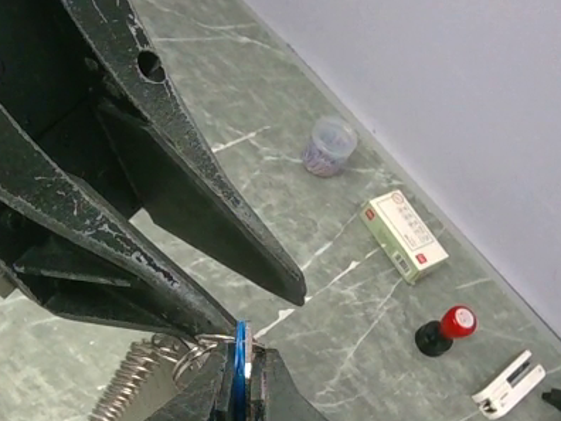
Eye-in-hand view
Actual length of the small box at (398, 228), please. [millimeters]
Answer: about 111 millimeters
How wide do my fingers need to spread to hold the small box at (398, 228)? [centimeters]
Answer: about 5.9 centimeters
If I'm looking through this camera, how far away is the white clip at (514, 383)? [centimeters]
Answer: about 65.6 centimeters
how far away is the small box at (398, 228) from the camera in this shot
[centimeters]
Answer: about 69.5 centimeters
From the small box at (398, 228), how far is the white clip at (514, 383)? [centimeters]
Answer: about 23.0 centimeters
